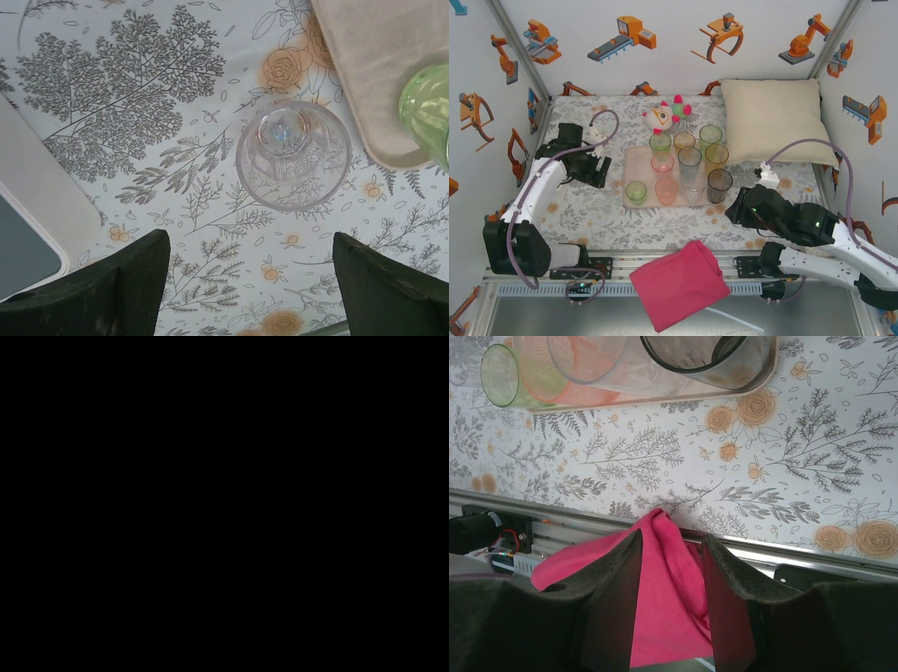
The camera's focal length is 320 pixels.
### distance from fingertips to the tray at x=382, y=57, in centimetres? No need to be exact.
16 cm

